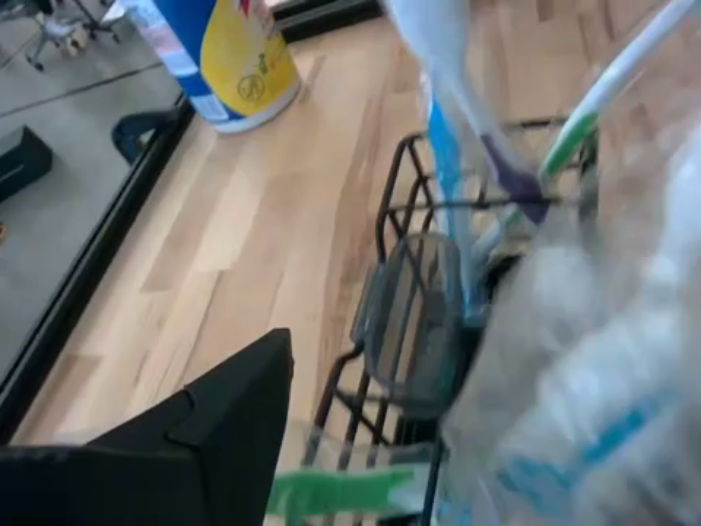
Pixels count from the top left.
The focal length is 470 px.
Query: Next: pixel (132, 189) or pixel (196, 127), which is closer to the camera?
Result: Pixel (132, 189).
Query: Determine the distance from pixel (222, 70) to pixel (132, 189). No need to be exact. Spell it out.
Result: Fourteen centimetres.
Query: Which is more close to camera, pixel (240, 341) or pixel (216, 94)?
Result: Pixel (240, 341).
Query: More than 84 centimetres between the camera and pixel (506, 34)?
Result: No.
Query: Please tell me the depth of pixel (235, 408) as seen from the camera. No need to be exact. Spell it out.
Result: Seven centimetres.
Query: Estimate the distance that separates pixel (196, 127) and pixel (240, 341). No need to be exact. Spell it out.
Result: Thirty-two centimetres.
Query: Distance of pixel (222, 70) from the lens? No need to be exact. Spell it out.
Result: Forty-three centimetres.
